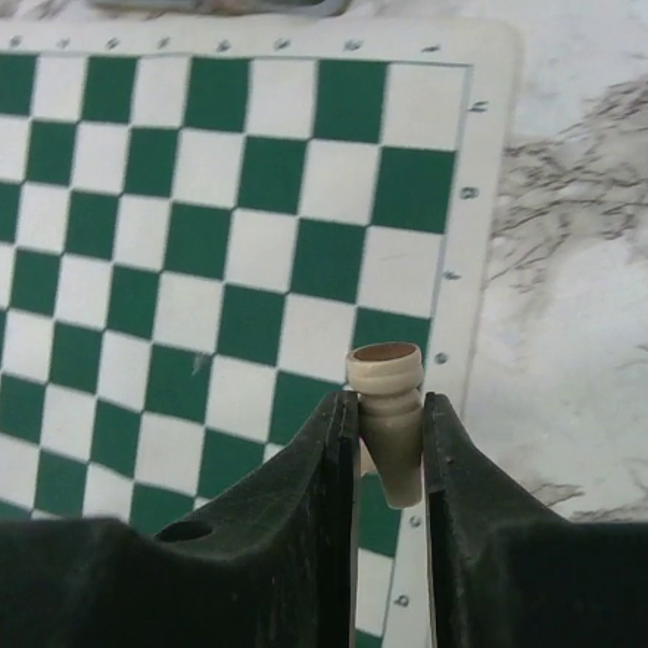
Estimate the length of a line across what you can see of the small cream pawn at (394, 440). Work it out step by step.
Actual span: about 3.8 cm
Edge pixels: (381, 343), (403, 507)
Span in the image = sqrt((403 - 381)^2 + (507 - 343)^2) = 165 px
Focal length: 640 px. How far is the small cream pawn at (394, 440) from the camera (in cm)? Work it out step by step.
Distance = focal length * actual span / span in the image = 640 * 3.8 / 165 = 14.7 cm
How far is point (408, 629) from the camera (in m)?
0.29
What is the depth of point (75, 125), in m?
0.35
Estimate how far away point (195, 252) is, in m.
0.33
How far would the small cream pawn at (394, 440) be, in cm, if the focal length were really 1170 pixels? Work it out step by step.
Distance = focal length * actual span / span in the image = 1170 * 3.8 / 165 = 26.9 cm
